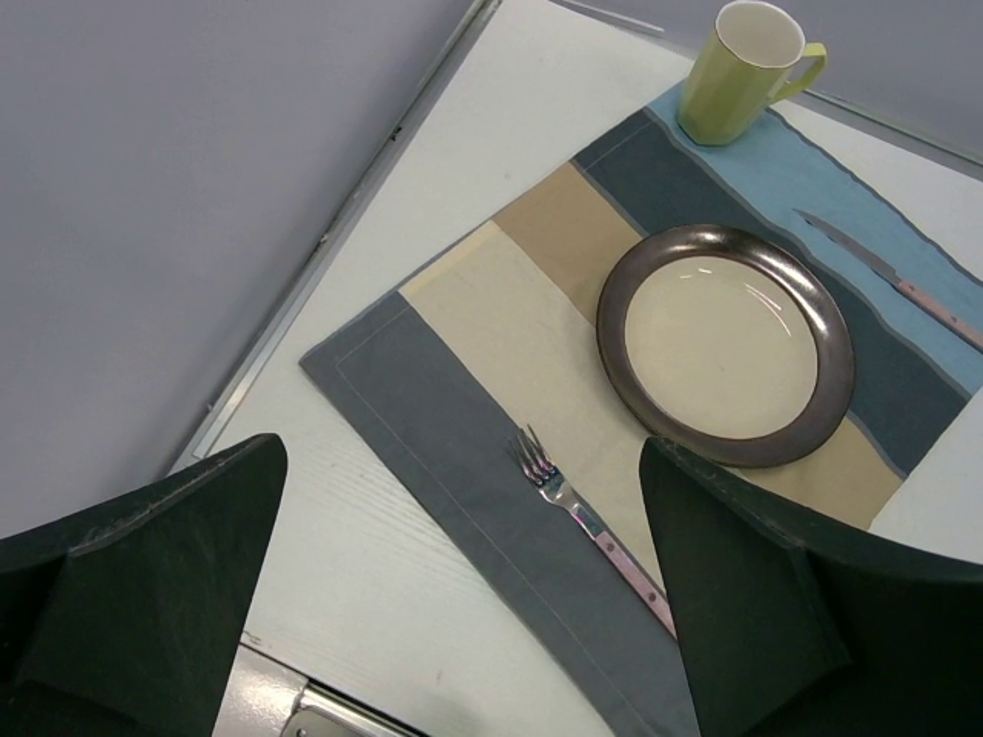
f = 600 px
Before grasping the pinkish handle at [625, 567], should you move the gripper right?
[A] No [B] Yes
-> B
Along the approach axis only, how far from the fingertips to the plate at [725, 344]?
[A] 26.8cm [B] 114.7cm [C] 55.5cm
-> A
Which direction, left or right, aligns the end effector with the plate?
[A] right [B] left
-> A
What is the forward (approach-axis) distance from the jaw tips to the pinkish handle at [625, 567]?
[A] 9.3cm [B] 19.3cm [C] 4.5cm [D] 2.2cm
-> A
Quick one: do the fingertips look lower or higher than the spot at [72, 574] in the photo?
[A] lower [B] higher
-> B
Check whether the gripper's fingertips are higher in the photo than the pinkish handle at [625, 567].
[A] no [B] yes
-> B
